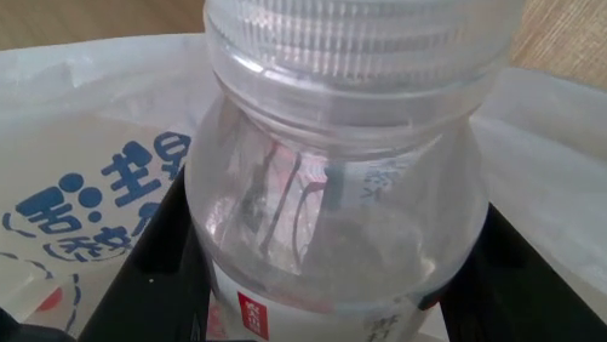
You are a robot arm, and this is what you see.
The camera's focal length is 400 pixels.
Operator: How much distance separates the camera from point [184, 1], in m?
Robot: Roughly 0.397 metres.
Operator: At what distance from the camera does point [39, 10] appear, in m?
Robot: The depth is 0.364 metres.
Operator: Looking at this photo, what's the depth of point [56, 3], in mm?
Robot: Roughly 372 millimetres.
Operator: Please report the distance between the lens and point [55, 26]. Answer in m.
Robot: I'd say 0.355 metres.
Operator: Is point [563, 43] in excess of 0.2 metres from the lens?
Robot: yep
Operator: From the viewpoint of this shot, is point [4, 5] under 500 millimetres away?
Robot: yep
